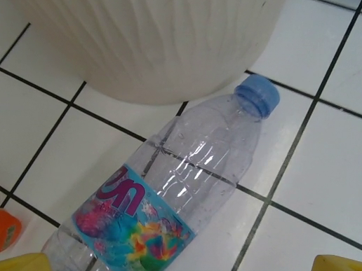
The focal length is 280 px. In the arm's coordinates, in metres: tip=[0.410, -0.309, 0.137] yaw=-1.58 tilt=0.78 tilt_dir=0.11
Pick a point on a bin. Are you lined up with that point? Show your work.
Bin: pixel (158, 40)
Spot straight below the gripper: (198, 261)
Gap right in the image ≈ -0.016 m
Gap up in the image ≈ 0.123 m
Image right, in the arm's axes = (cos(yaw), sin(yaw)) = (cos(-1.58), sin(-1.58)) = (-0.009, -1.000)
Image up, in the arm's axes = (-sin(yaw), cos(yaw)) = (1.000, -0.009)
Move = gap right × image right + gap up × image up = -0.016 × (-0.009, -1.000) + 0.123 × (1.000, -0.009) = (0.123, 0.015) m
Target = tip + move = (0.410, -0.309) + (0.123, 0.015) = (0.533, -0.294) m
Distance to move = √(0.123² + 0.015²) = 0.124 m
Lined up (within 0.02 m)? 0.124 ≥ 0.02, so no
